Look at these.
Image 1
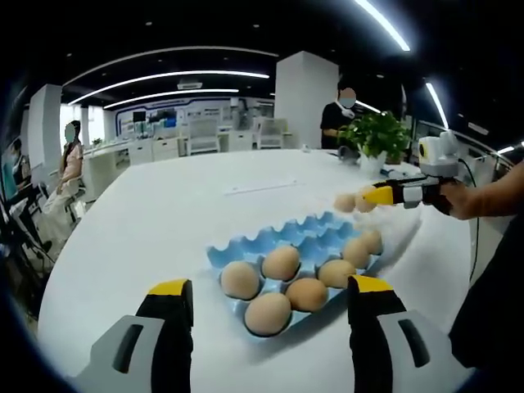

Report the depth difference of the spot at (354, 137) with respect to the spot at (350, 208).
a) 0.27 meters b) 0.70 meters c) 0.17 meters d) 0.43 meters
d
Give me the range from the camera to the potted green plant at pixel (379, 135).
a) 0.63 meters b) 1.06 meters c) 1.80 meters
a
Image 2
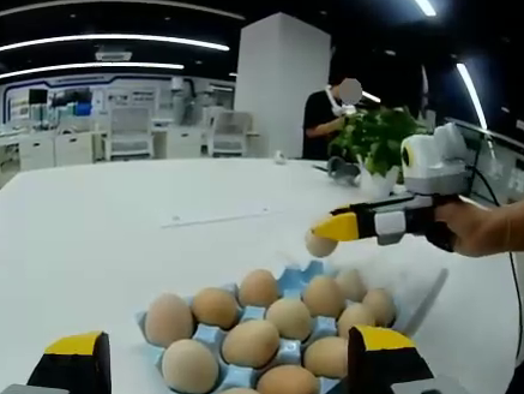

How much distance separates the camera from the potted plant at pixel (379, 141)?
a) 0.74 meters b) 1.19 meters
a
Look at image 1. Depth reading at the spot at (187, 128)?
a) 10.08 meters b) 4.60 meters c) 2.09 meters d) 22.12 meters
c
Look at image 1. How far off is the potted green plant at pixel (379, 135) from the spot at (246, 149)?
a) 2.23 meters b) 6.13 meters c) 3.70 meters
a
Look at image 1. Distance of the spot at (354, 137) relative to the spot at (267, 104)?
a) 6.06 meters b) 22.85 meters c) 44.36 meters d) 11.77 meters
a
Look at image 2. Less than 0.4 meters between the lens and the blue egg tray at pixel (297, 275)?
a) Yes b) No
a
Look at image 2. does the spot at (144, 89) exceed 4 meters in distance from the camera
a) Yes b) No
a
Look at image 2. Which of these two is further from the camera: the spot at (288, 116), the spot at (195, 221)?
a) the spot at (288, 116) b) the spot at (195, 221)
a
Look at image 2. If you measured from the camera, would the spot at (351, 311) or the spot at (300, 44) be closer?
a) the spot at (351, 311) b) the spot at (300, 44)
a
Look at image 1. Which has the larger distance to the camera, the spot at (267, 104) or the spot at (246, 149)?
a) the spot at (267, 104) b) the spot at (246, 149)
a
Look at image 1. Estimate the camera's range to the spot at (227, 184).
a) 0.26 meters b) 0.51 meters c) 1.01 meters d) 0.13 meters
b
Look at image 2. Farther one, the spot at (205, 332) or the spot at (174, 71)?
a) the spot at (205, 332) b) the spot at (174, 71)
b
